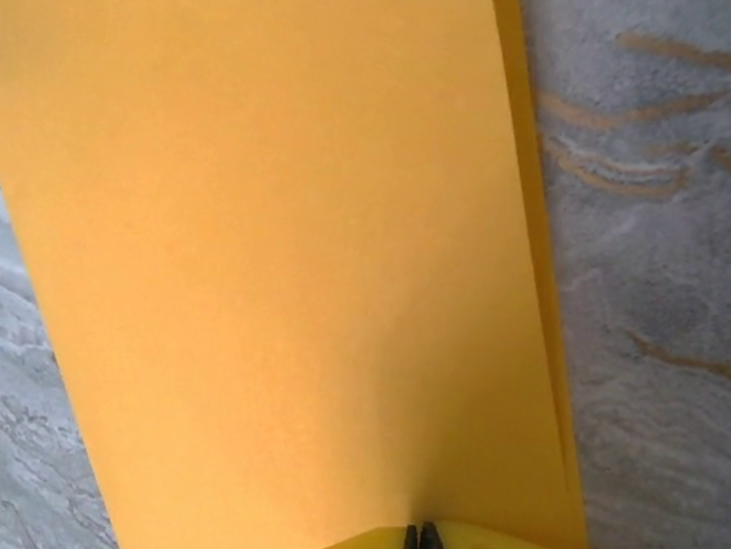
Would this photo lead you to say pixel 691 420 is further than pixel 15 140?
No

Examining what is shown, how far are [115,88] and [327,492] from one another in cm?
6.9

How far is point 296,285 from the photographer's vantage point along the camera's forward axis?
3.55 inches

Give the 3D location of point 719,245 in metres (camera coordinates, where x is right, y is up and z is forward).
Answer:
(0.036, 0.003, 0.061)

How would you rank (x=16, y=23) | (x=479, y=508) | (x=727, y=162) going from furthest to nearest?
(x=16, y=23) > (x=479, y=508) > (x=727, y=162)

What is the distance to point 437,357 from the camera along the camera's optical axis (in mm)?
81

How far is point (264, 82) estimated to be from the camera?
0.085 meters

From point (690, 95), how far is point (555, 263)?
0.072ft

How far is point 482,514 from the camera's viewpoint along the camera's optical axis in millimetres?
83

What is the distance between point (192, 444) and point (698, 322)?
0.084 meters

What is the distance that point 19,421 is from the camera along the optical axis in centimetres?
13.9

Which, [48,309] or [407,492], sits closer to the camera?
[407,492]

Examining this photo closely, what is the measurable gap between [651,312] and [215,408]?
0.071 metres

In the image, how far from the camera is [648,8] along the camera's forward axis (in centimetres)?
6.0

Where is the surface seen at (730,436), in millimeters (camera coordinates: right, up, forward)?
(41, -18, 65)

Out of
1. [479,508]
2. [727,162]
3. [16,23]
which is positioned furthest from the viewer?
[16,23]

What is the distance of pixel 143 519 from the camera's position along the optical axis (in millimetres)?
124

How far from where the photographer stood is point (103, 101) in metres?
0.101

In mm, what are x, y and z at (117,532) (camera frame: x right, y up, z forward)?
(-51, -53, 130)

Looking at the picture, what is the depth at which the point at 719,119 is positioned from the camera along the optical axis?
0.194 feet

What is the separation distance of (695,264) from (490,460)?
0.036m

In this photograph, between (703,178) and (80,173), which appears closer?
(703,178)

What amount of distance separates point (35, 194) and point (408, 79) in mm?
75
